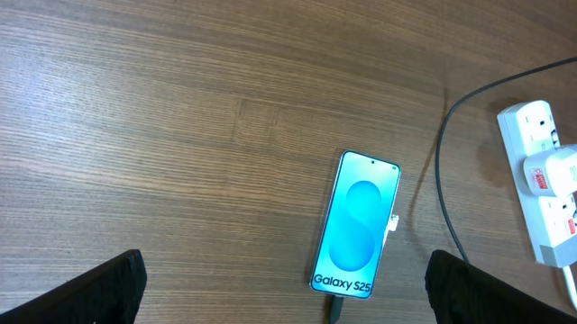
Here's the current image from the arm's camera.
Prompt: If this image were a map with north pointing down, which of the socket or the phone would lie further north?
Response: the phone

Prompt: If this photo were rotated a quarter turn anticlockwise, which part would the socket end up in, bottom or top?
Response: top

Prompt: Which half of a non-mirrored copy of this photo contains the socket, left or right?
Response: right

